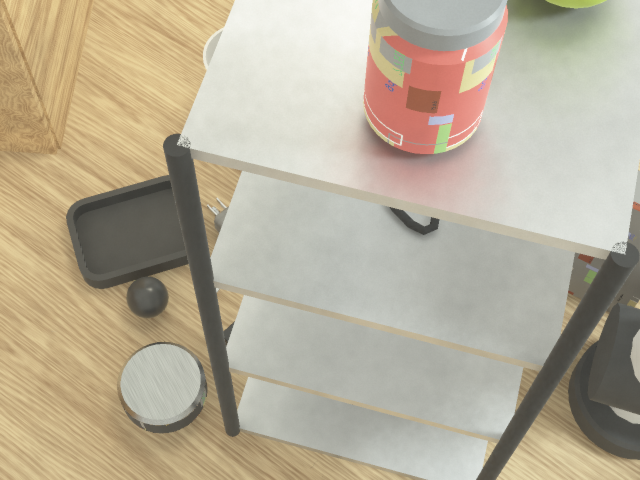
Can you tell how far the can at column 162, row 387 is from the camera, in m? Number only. 0.989
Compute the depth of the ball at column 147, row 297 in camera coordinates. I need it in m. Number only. 1.026
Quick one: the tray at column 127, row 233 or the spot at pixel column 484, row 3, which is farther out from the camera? tray at column 127, row 233
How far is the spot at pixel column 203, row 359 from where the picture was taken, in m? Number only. 1.040
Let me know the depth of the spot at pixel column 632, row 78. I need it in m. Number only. 0.579
